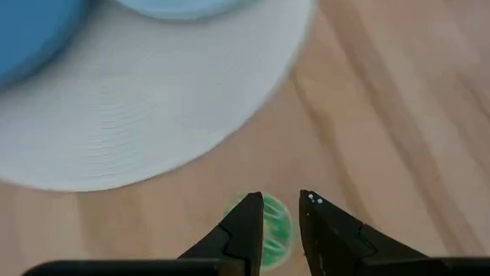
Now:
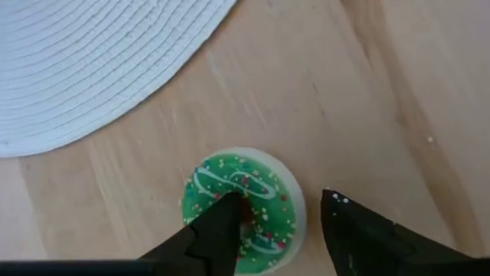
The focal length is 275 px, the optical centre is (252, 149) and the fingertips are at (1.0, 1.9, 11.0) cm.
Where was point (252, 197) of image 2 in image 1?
[267, 216]
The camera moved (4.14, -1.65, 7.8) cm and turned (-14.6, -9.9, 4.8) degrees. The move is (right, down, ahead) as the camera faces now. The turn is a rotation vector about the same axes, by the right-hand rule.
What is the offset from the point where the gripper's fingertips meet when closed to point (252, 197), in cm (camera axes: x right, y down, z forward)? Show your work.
Match in image 1: (267, 216)
Lens distortion: small
Without the rotation = (267, 216) rotated by (14.6, 9.9, -4.8) degrees = (317, 142)
Shift in x = 317 − 252 = 65 px
Pixels from centre = 317 − 252 = 65 px
Depth = (focal length × move right − pixels from centre × move ahead) ÷ shift = (275 × 4.14 − 65 × 7.8) ÷ 65 = (1138.5 − 507) ÷ 65 = 631.5 ÷ 65 = 9.7 cm
Right of the camera = (x − centre x) × depth ÷ focal length = (252 − 252) × 9.7 ÷ 275 = 0.0 cm
Down from the camera = (y − centre y) × depth ÷ focal length = (197 − 149) × 9.7 ÷ 275 = 1.7 cm
Offset = (right, down, depth) − fingertips = (0.0, 1.7, 9.7) − (1.0, 1.9, 11.0) = (-1.0, -0.2, -1.3) cm
Between the fingers? yes
